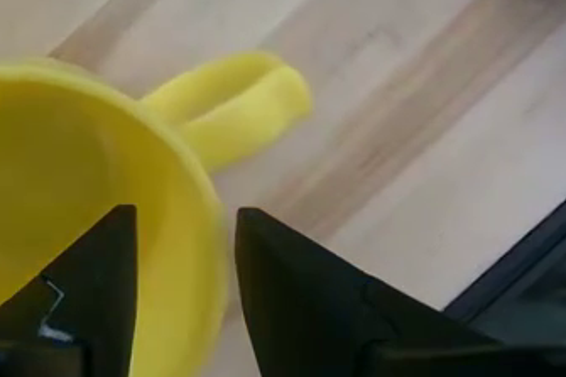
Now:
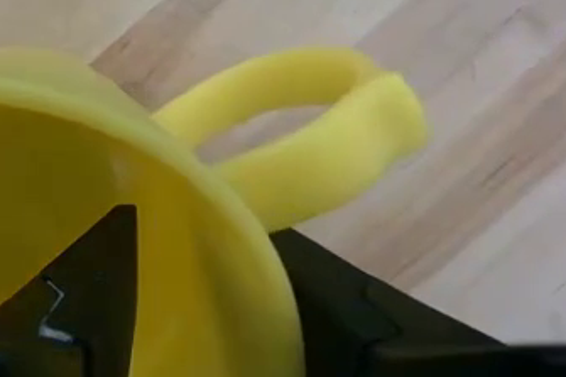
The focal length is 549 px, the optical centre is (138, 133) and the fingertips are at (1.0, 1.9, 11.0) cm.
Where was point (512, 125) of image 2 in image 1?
[380, 119]
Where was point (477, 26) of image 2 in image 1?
[345, 38]
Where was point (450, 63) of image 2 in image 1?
[325, 68]
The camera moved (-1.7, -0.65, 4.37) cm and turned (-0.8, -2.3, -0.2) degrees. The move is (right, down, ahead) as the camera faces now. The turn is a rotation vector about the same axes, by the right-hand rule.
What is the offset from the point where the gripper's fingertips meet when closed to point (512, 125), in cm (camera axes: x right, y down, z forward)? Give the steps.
Match in image 1: (380, 119)
Lens distortion: small
Corrected for the turn = (380, 119) rotated by (0.8, 2.3, 0.2) degrees = (407, 112)
Parallax in x = 407 - 512 = -105 px
Pixels from centre = 407 - 138 = 269 px
Depth = (focal length × move right - pixels from centre × move ahead) / parallax = (549 × (-1.7) - 269 × 4.37) / (-105) = (-933.3 - 1175.53) / (-105) = -2108.83 / (-105) = 20.1 cm
Right of the camera ≈ 13.9 cm
Down from the camera ≈ -0.3 cm
Offset = (right, down, depth) - fingertips = (13.9, -0.3, 20.1) - (1.0, 1.9, 11.0) = (12.9, -2.2, 9.1) cm
Between the fingers? no
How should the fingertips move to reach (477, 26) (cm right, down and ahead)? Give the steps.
Match in image 1: (345, 38)
Lens distortion: small
Corrected for the turn = (345, 38) rotated by (0.8, 2.3, 0.2) degrees = (371, 29)
Parallax in x = 371 - 477 = -106 px
Pixels from centre = 371 - 138 = 233 px
Depth = (focal length × move right - pixels from centre × move ahead) / parallax = (549 × (-1.7) - 233 × 4.37) / (-106) = (-933.3 - 1018.21) / (-106) = -1951.51 / (-106) = 18.4 cm
Right of the camera = (x - centre x) × depth / focal length = (477 - 138) × 18.4 / 549 = 11.4 cm
Down from the camera = (y - centre y) × depth / focal length = (26 - 133) × 18.4 / 549 = -3.6 cm
Offset = (right, down, depth) - fingertips = (11.4, -3.6, 18.4) - (1.0, 1.9, 11.0) = (10.4, -5.5, 7.4) cm
Between the fingers? no
